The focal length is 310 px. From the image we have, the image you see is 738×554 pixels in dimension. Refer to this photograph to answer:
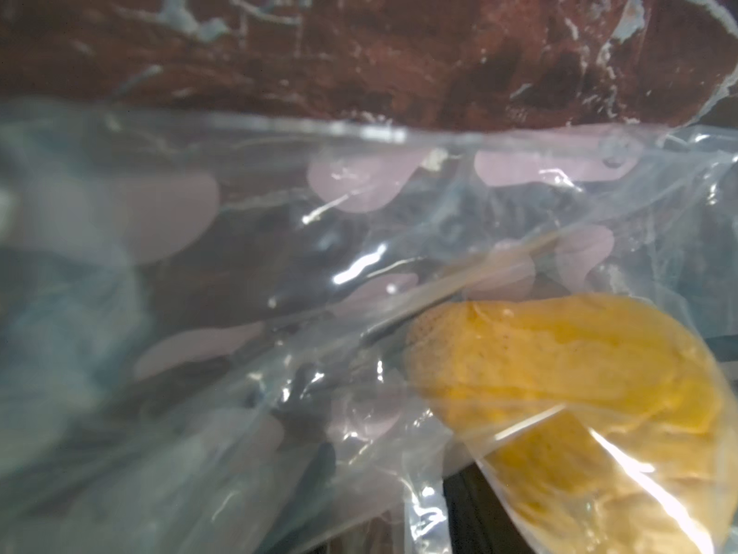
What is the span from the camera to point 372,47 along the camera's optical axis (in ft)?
0.236

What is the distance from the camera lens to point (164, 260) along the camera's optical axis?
0.238 ft

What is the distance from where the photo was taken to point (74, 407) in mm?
76

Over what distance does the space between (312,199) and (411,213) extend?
2.8 cm

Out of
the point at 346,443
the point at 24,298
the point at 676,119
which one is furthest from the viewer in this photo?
the point at 676,119

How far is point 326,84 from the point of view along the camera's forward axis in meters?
0.072

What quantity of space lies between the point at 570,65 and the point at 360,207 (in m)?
0.077

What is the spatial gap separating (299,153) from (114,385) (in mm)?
67

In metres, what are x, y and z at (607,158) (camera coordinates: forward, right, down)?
(0.105, 0.086, -0.040)

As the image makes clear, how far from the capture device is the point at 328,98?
73 millimetres

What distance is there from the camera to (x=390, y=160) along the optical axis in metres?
0.081

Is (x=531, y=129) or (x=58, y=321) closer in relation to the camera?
(x=58, y=321)

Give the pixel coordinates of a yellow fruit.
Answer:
[573, 384]

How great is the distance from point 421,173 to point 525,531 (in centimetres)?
9.3

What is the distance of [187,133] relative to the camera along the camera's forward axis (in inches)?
2.63

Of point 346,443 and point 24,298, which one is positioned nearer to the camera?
point 24,298

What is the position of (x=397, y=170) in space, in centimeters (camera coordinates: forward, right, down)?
(8.3, 0.8, -2.7)

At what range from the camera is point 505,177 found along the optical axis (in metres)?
0.094
